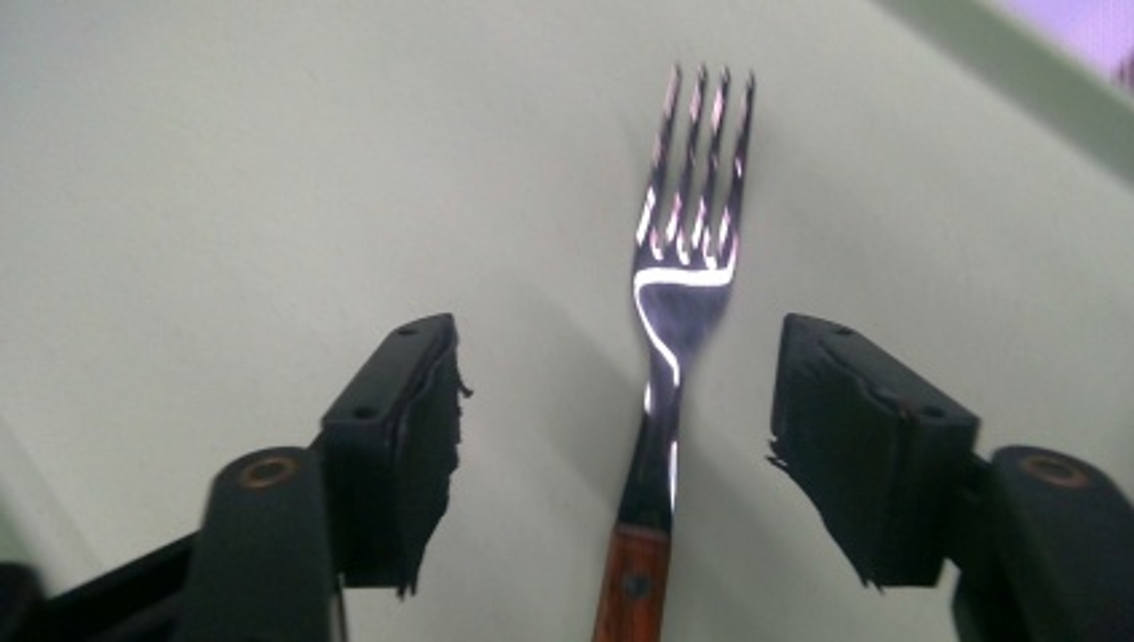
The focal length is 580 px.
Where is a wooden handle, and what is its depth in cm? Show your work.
Position in the image: (632, 603)
Edges: (603, 582), (664, 590)
Span in the image = sqrt((664 - 603)^2 + (590 - 582)^2) = 62 px
True span: about 1.4 cm
Depth = focal length * true span / span in the image = 580 * 1.4 / 62 = 13.1 cm
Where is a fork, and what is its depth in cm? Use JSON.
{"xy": [686, 247], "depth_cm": 14.8}
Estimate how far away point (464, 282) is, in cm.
15.2
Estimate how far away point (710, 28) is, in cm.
15.8
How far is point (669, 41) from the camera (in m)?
0.158
